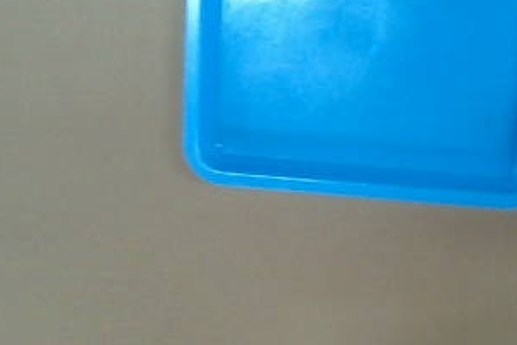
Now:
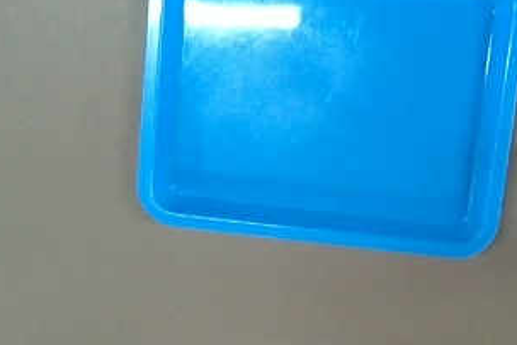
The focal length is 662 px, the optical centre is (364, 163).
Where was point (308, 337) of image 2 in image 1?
[359, 293]
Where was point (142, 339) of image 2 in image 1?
[193, 298]
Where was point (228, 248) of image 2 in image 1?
[276, 206]
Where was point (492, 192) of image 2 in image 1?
out of view
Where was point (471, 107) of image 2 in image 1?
out of view
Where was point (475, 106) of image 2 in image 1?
out of view
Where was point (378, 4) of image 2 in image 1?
out of view
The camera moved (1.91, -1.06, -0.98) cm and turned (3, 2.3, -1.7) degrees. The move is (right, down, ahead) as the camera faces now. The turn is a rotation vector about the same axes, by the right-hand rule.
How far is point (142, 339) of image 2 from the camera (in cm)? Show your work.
In image 1: (193, 298)
Lens distortion: small
Corrected for the turn = (193, 298) rotated by (-3, -2.3, 1.7) degrees = (158, 331)
Disparity in x = 158 - 142 = 16 px
Pixels from centre = 158 - 364 = -206 px
Depth = (focal length * move right - pixels from centre * move ahead) / disparity = (662 * 1.91 - (-206) * (-0.98)) / 16 = (1264.42 - 201.88) / 16 = 1062.54 / 16 = 66.4 cm
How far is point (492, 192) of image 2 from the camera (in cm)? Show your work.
In image 1: out of view, so can't triangulate
Depth ~ 60.4 cm
